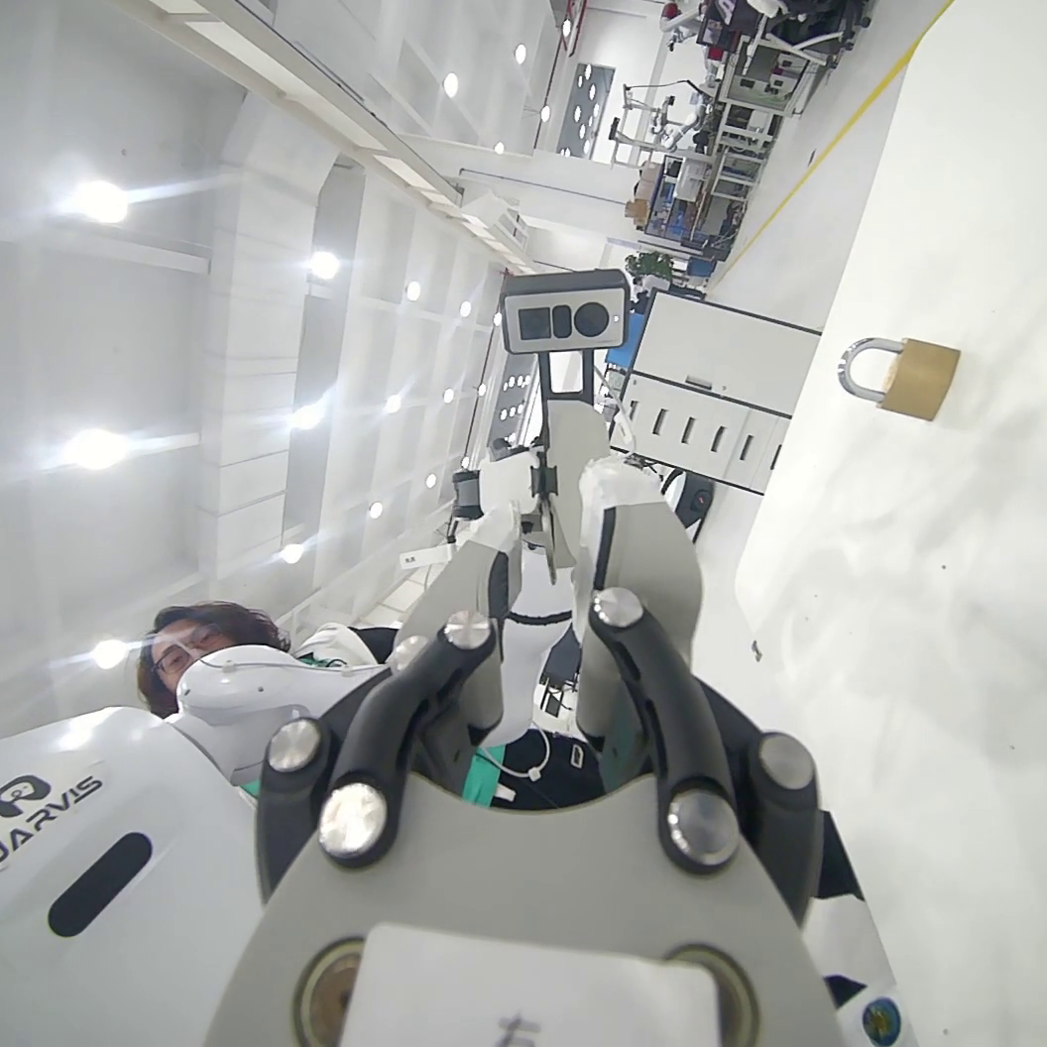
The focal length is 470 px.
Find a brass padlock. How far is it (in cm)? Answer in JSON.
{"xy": [924, 369], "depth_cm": 27.8}
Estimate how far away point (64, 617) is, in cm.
287.5
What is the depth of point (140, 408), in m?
3.002
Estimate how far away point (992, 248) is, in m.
0.262
